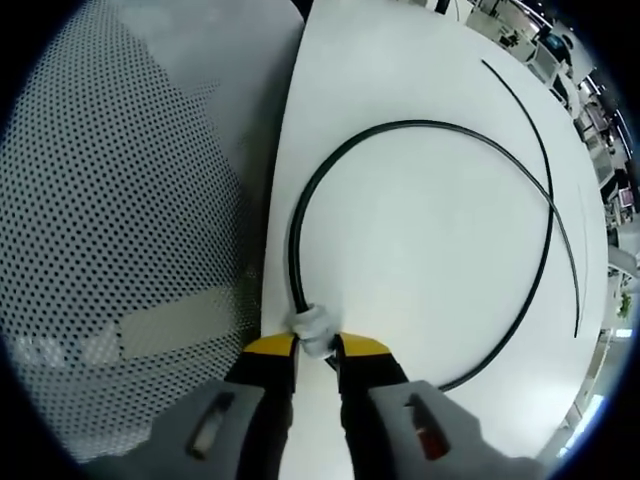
Q: Give the depth of the surface at x=497, y=192 relative to the camera. (Unit: m)
A: 0.143
Q: In terms of distance from the camera, does the surface at x=392, y=67 exceed the surface at x=492, y=266? Write 1 for yes and 0 for no.
A: 1
Q: Tell me how far into the scene the surface at x=460, y=100 sits, measured from the camera. (Unit: m)
A: 0.156
Q: Checking: how far is the surface at x=341, y=183 from my camera right now? (Unit: m)
A: 0.137
Q: Estimate the camera's range to the surface at x=417, y=357. (Unit: m)
A: 0.124
Q: Give me the depth of the surface at x=315, y=277. (Unit: m)
A: 0.129
